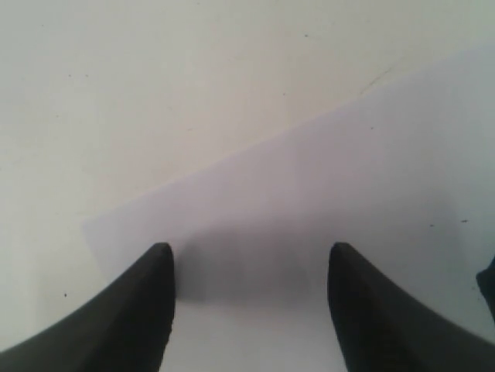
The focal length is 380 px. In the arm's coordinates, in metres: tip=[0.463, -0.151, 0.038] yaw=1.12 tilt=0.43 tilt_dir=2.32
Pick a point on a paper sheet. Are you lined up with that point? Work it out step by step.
Paper sheet: pixel (309, 178)
Where the gripper would land: (245, 262)
Offset right in the image ≈ 0.024 m
Offset up in the image ≈ 0.029 m
Image right, in the arm's axes = (cos(yaw), sin(yaw)) = (cos(1.12), sin(1.12)) = (0.436, 0.900)
Image up, in the arm's axes = (-sin(yaw), cos(yaw)) = (-0.900, 0.436)
Move = offset right × image right + offset up × image up = 0.024 × (0.436, 0.900) + 0.029 × (-0.900, 0.436) = (-0.016, 0.034) m
New position = tip + move = (0.463, -0.151) + (-0.016, 0.034) = (0.447, -0.117) m
Distance to move = √((-0.016)² + 0.034²) = 0.038 m
Lined up (within 0.02 m)? 0.038 ≥ 0.02, so no
